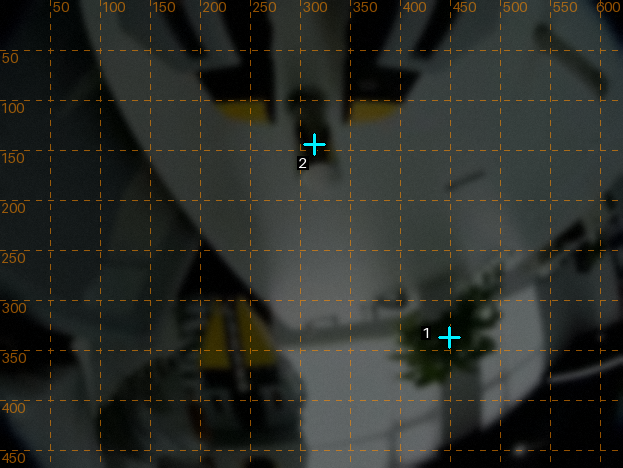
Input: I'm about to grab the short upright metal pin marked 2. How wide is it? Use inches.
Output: ~0.7 inches
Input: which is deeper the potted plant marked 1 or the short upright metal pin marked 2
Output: the potted plant
